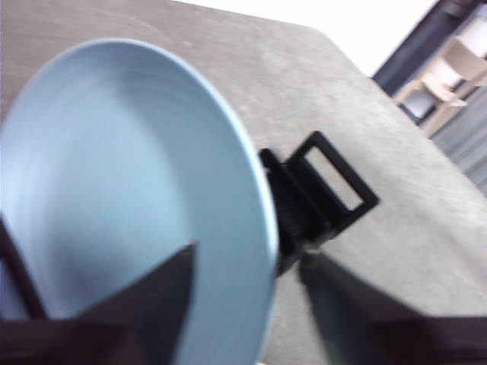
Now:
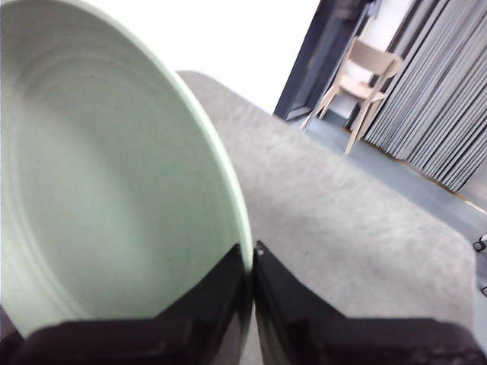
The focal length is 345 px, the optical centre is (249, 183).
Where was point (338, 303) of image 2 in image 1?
[420, 246]
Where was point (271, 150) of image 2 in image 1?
[377, 117]
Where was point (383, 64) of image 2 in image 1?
[474, 70]
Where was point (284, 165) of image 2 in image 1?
[387, 132]
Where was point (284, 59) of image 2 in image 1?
[391, 39]
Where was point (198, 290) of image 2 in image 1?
on the gripper
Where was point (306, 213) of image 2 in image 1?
[401, 175]
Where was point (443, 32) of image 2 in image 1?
out of view
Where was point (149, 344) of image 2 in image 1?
on the gripper
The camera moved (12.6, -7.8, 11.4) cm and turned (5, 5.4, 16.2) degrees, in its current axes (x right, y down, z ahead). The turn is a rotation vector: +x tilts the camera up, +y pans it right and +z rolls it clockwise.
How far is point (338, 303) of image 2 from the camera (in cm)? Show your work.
Same point in image 1: (420, 246)
Lens distortion: small
Without the rotation = (420, 246) rotated by (-5, -5.4, -16.2) degrees = (398, 229)
Parallax in y = 229 − 303 = -74 px
Pixels from centre = 229 − 183 = 46 px
Depth = (focal length × move down − pixels from centre × move ahead) / parallax = (345 × (-7.8) − 46 × 11.4) / (-74) = (-2691 − 524.4) / (-74) = -3215.4 / (-74) = 43.5 cm
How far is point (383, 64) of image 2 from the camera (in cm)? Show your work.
Same point in image 1: (474, 70)
Lens distortion: small
Without the rotation = (474, 70) rotated by (-5, -5.4, -16.2) degrees = (392, 58)
Parallax in x = 392 − 383 = 9 px, too small to triangulate
Depth ≈ 252.7 cm
